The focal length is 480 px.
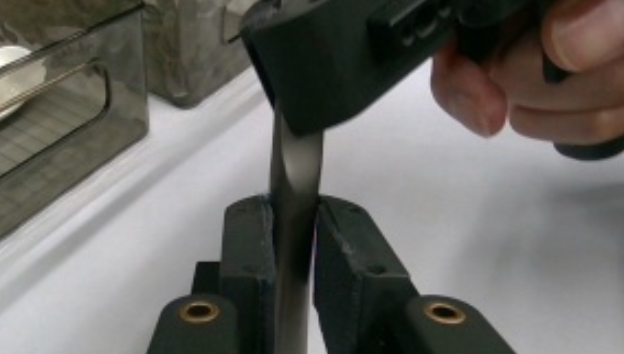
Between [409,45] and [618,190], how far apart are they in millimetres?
278

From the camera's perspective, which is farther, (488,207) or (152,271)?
(488,207)

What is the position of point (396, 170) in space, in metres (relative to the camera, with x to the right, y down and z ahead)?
(0.049, -0.003, 0.290)

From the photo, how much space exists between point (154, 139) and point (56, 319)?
127mm

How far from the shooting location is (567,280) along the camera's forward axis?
0.246 m

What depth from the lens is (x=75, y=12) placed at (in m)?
0.255

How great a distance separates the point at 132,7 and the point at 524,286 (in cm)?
22.9

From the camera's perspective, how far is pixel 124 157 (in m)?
0.257

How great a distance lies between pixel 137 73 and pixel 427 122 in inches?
7.62

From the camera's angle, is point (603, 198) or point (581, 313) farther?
point (603, 198)

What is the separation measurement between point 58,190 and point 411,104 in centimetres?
24.2

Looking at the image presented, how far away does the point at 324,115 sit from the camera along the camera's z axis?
0.090 metres

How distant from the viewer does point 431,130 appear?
33.0 centimetres

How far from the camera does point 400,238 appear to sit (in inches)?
9.74

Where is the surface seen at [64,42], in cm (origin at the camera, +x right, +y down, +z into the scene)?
(-10.4, -5.7, 19.2)

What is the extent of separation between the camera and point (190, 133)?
0.285 meters

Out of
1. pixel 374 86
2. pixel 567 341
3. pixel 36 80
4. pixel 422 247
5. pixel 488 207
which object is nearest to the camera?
pixel 374 86

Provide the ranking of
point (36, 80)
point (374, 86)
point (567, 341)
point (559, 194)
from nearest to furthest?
point (374, 86) → point (36, 80) → point (567, 341) → point (559, 194)

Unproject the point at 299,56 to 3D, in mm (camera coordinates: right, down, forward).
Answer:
(-2, -22, 87)

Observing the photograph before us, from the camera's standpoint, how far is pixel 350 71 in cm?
8.9

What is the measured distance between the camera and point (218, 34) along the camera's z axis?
29.7 cm

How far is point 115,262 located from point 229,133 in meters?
0.117
